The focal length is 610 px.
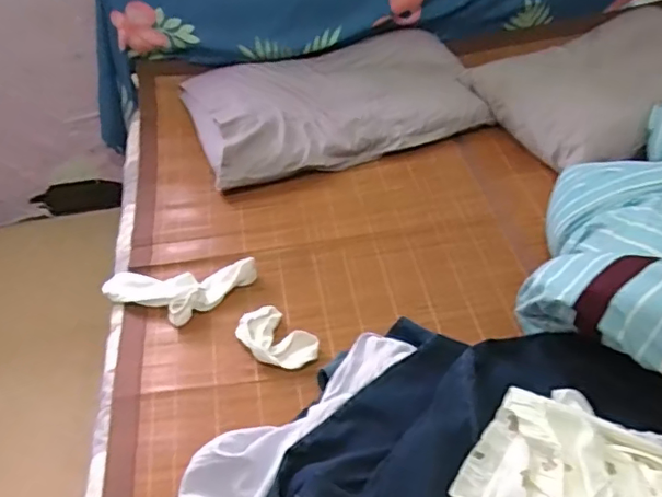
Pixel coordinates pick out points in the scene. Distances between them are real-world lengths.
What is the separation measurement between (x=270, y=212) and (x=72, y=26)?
2.832 ft

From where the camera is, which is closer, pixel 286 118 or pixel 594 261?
pixel 594 261

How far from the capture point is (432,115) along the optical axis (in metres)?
1.42

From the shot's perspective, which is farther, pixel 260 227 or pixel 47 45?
pixel 47 45

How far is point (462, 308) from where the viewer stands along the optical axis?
1.09 m

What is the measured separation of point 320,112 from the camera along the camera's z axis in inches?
56.58

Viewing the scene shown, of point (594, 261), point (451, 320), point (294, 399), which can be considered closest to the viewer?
point (594, 261)

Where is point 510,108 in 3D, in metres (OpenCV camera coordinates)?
(0.422, -0.327, 1.428)

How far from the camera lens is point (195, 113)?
1.47 metres

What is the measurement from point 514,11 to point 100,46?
112.7cm

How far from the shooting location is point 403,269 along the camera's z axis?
1.18 meters

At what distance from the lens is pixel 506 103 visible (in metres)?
1.44

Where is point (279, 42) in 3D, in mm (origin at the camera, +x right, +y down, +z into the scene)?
(-136, -546, 1627)

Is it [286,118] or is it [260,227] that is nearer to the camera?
[260,227]

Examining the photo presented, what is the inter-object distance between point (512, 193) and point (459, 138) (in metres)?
0.22

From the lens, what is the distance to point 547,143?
4.416 feet

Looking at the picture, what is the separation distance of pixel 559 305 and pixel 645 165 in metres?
0.37

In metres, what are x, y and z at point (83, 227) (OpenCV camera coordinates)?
(-0.774, -0.067, 1.941)

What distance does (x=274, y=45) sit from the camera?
162.5 centimetres

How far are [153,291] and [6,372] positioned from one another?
0.75 meters

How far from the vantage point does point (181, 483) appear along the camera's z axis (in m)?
0.84

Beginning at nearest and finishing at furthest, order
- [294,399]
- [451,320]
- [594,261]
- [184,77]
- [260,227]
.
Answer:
[594,261] → [294,399] → [451,320] → [260,227] → [184,77]

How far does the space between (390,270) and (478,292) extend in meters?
0.17
